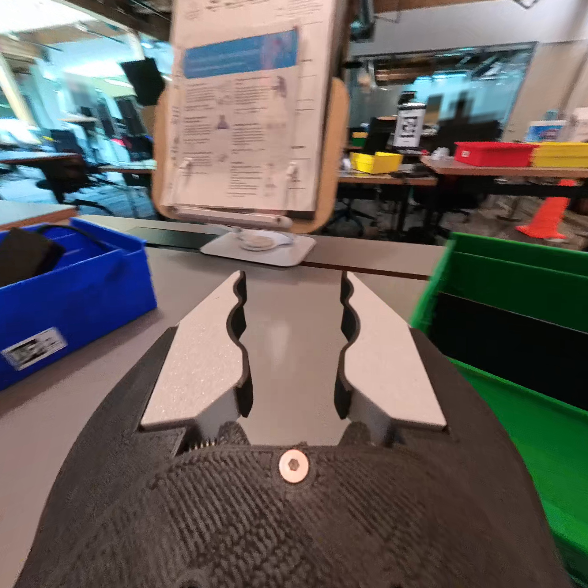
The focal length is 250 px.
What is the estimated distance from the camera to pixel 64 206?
78.3 centimetres

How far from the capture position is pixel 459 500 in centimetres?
4.5

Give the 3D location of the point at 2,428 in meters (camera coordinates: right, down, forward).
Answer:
(-0.257, 0.119, 0.218)

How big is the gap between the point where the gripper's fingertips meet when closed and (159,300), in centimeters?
31.5

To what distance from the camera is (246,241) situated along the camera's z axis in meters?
0.573

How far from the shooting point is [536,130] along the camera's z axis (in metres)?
1.607

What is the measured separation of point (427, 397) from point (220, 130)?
19.41 inches

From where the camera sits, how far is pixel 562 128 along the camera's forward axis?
5.246 feet

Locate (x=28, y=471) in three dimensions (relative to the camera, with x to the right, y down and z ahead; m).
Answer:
(-0.204, 0.137, 0.190)

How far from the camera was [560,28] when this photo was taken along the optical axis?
15.327 feet

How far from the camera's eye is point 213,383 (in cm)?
7.0

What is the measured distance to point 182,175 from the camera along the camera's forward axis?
441 millimetres

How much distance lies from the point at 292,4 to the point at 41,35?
25.012 feet

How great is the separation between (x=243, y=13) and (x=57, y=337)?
0.550m

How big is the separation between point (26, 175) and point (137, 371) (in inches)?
222.14

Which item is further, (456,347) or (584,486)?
(456,347)

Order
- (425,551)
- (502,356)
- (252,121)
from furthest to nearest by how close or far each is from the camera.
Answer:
(252,121)
(502,356)
(425,551)

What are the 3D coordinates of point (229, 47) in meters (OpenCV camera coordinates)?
(-0.106, -0.404, 0.404)

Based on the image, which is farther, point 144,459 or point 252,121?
point 252,121

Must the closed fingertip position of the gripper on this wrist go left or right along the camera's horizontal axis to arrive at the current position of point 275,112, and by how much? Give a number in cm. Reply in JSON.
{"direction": "left", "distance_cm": 2.9}

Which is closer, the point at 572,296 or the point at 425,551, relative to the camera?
the point at 425,551

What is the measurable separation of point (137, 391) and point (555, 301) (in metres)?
0.435

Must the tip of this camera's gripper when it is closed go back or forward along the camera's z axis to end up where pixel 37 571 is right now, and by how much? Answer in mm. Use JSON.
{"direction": "back", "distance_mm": 112}

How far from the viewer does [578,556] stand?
0.118 meters

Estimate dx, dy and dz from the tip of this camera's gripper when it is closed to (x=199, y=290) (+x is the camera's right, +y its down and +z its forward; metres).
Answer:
(-0.157, 0.009, 0.258)

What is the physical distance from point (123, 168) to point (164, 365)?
2401mm

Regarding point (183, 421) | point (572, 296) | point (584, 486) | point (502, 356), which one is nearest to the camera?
point (183, 421)
